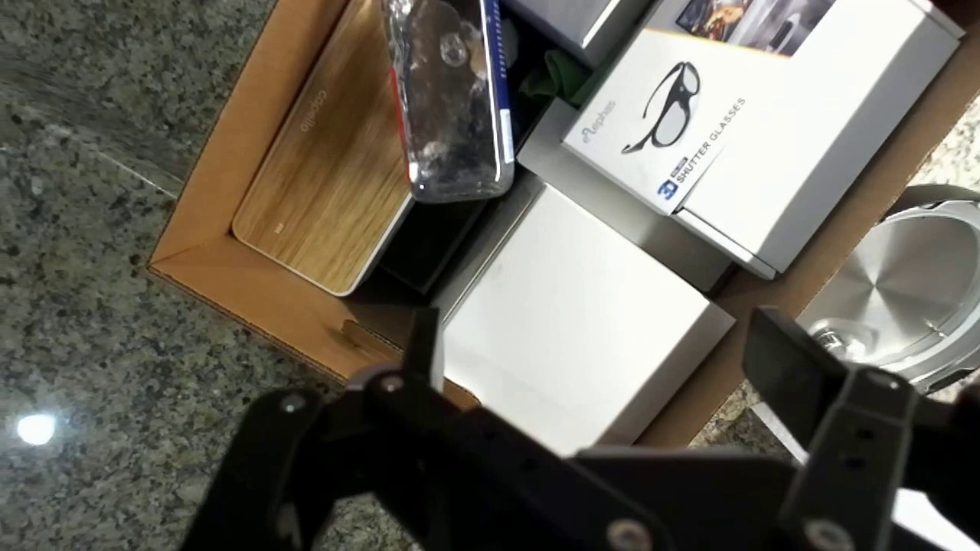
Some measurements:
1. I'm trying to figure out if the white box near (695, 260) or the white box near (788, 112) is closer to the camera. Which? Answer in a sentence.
From the camera's viewpoint, the closer of the white box near (695, 260) and the white box near (788, 112) is the white box near (788, 112).
